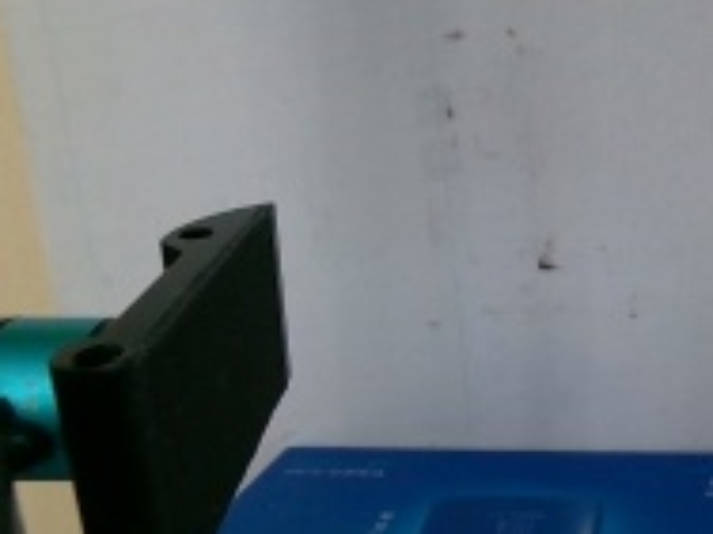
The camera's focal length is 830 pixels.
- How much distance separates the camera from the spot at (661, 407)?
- approx. 342 millimeters
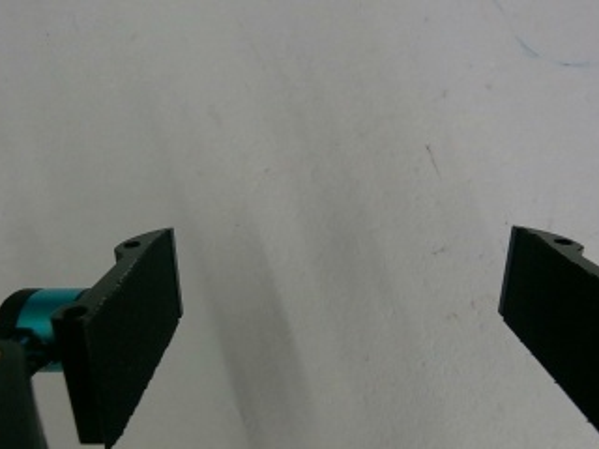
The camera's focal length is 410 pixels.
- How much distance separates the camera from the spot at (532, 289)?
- approx. 90 millimeters
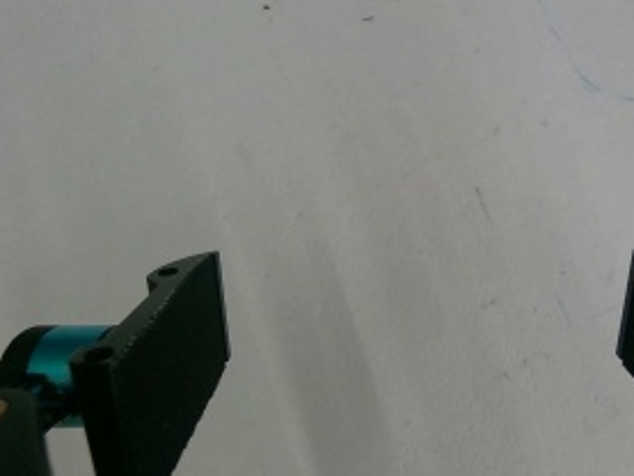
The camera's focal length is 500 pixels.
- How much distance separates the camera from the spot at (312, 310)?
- approx. 186 millimeters
